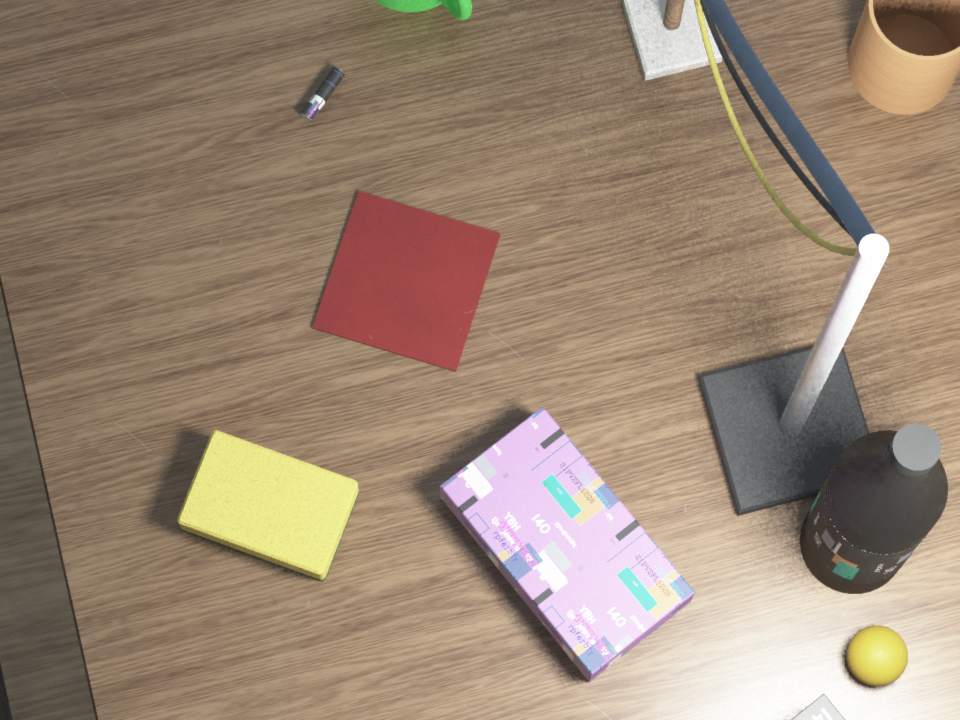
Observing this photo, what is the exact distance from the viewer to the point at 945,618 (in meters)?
2.019

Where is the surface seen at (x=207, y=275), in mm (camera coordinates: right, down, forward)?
(-200, -62, 2082)

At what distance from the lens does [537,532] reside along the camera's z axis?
199.2 centimetres

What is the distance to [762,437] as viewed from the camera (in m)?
2.037

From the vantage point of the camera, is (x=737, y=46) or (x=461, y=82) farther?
(x=461, y=82)

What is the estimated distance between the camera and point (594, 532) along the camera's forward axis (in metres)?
1.992

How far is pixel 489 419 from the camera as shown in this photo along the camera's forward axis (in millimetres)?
2055

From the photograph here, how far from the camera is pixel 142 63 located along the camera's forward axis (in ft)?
6.969

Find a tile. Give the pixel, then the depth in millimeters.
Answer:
(406, 281), 2078 millimeters

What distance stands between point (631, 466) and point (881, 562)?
0.221m

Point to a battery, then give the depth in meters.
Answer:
(322, 94), 2.107 meters

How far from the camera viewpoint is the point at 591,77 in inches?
83.57

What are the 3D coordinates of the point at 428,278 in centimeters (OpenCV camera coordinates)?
(-3.8, -6.0, 207.8)

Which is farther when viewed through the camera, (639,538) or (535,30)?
(535,30)

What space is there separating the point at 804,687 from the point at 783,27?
1.635ft

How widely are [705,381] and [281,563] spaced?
13.06 inches

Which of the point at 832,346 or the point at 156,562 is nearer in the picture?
the point at 832,346

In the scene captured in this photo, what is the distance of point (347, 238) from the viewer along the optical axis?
2086 millimetres

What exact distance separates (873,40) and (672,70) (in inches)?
6.42
